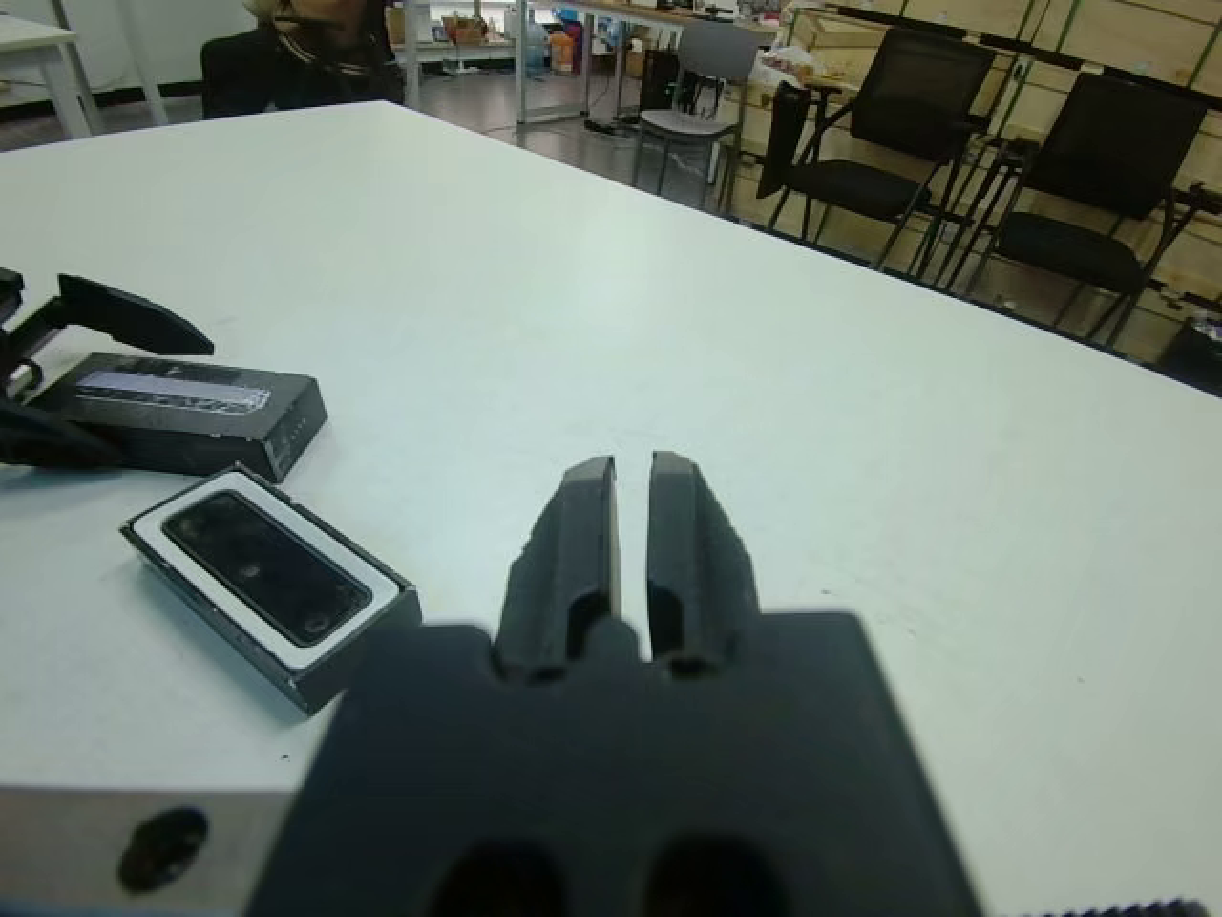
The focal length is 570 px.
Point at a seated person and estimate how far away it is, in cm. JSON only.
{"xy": [308, 48], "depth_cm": 176.7}
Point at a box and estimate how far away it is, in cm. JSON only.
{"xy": [268, 574], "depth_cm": 20.5}
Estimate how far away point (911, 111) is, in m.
2.070
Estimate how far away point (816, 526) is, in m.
0.285
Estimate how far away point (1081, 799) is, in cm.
19.8
